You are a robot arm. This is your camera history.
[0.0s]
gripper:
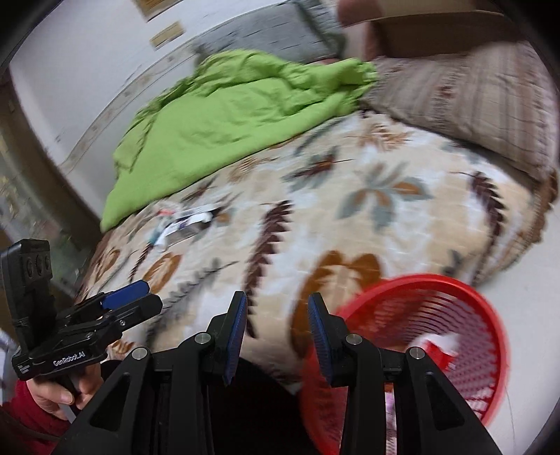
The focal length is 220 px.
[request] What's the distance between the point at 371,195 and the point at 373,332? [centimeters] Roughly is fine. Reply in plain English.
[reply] It comes to 20 cm.
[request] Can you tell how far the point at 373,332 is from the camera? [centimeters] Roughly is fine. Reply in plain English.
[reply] The depth is 21 cm.
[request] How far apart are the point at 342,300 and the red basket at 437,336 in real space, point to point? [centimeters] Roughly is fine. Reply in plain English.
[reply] My estimate is 14 cm.
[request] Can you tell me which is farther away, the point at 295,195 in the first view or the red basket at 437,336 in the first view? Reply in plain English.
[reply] The point at 295,195 in the first view, I'd say.
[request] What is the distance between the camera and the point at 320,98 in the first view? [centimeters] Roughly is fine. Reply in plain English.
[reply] About 57 cm.
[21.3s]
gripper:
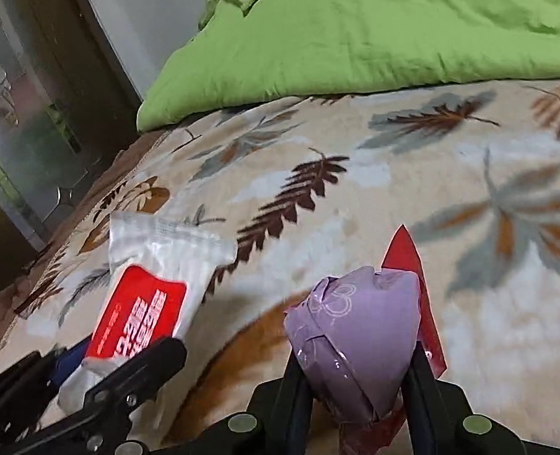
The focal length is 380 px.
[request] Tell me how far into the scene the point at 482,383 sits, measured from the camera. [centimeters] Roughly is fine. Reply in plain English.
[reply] Estimated at 16 cm.
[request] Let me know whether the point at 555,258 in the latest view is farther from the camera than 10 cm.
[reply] Yes.
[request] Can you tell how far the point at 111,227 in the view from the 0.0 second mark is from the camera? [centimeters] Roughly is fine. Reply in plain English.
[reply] The point at 111,227 in the view from the 0.0 second mark sits about 78 cm away.
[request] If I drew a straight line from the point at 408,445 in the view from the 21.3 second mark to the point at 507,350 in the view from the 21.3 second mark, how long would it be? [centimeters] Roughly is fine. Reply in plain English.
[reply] Straight line: 7 cm.
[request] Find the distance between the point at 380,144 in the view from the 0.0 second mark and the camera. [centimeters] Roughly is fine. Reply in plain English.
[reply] Around 38 cm.
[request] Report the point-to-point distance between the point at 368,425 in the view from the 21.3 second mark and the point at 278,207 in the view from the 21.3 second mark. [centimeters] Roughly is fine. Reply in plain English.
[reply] About 28 cm.
